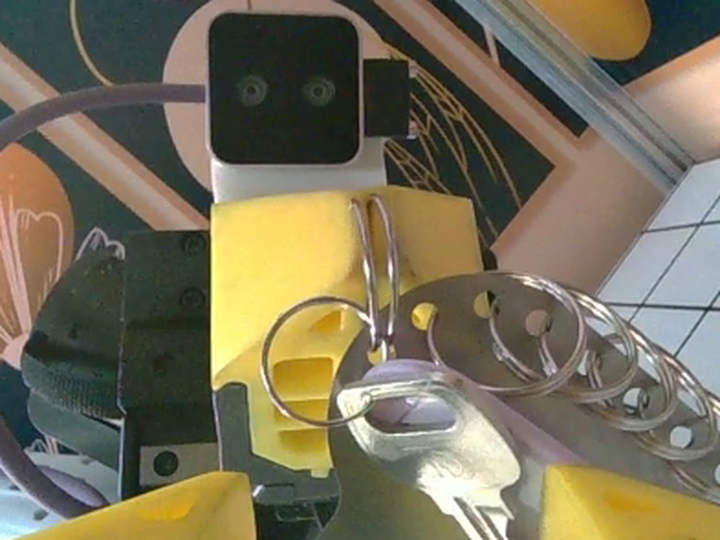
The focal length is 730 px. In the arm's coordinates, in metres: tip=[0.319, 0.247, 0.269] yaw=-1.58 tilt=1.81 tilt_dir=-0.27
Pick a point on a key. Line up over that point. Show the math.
Key: at (427, 436)
Spot straight below the gripper: below the image
Error right in the image ≈ 0.004 m
Error up in the image ≈ 0.019 m
Image right, in the arm's axes = (cos(yaw), sin(yaw)) = (cos(-1.58), sin(-1.58)) = (-0.009, -1.000)
Image up, in the arm's axes = (-sin(yaw), cos(yaw)) = (1.000, -0.009)
Move = error right · image right + error up · image up = 0.004 · (-0.009, -1.000) + 0.019 · (1.000, -0.009) = (0.019, -0.004) m
New position = tip + move = (0.319, 0.247) + (0.019, -0.004) = (0.338, 0.243) m
Length of the move = √(0.019² + (-0.004)²) = 0.019 m
Lined up before the move (within 0.02 m)? 0.019 < 0.02, so yes
